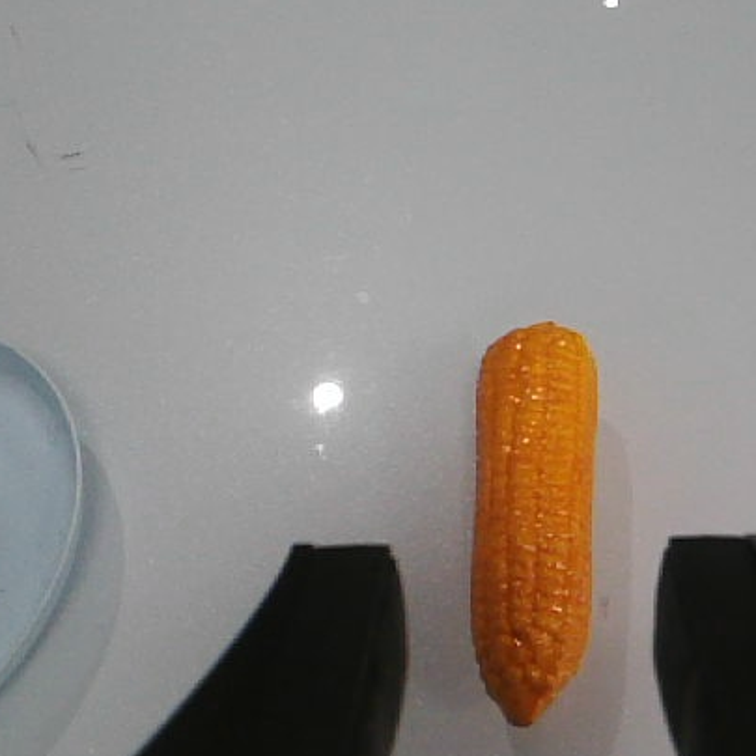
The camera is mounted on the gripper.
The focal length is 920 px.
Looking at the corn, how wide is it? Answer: 3.7cm.
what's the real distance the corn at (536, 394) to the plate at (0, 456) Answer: 21.3cm.
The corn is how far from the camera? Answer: 31.4cm.
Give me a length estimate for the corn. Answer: 13.2cm.
